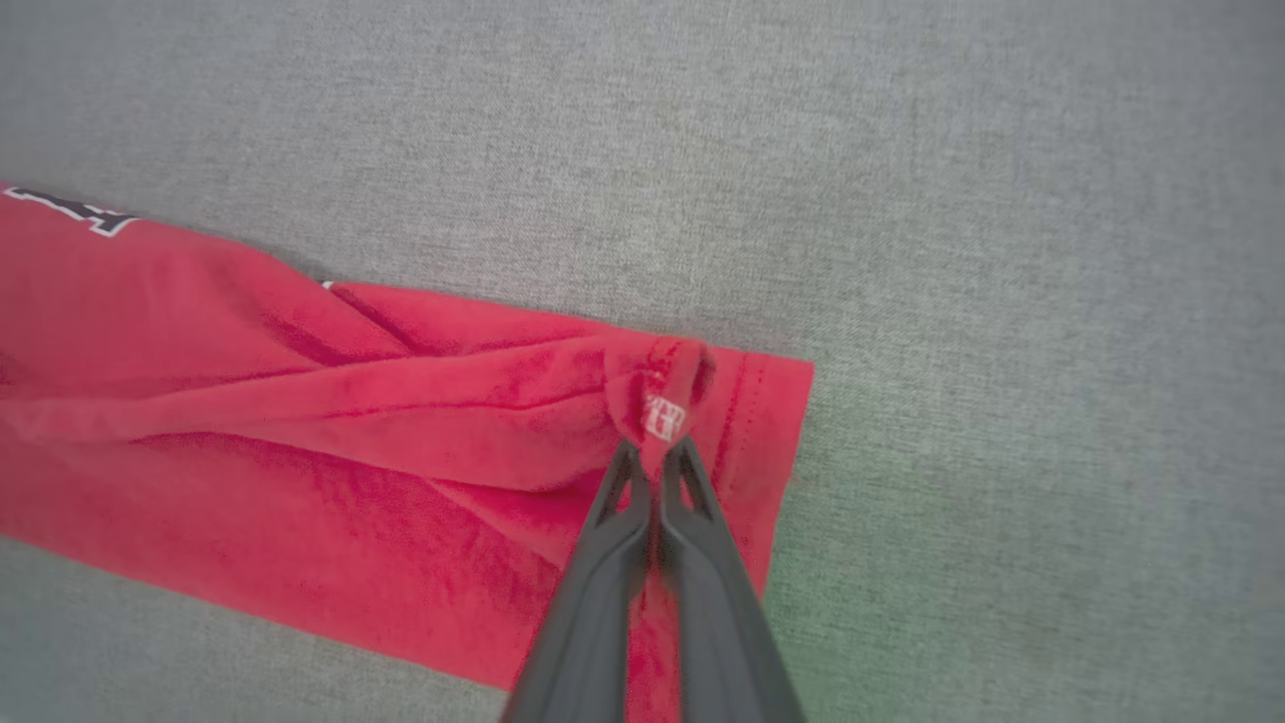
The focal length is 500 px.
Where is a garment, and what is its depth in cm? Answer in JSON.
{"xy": [314, 450], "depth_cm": 14.5}
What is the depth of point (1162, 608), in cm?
12.4
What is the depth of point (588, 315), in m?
0.151
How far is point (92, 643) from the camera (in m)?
0.173
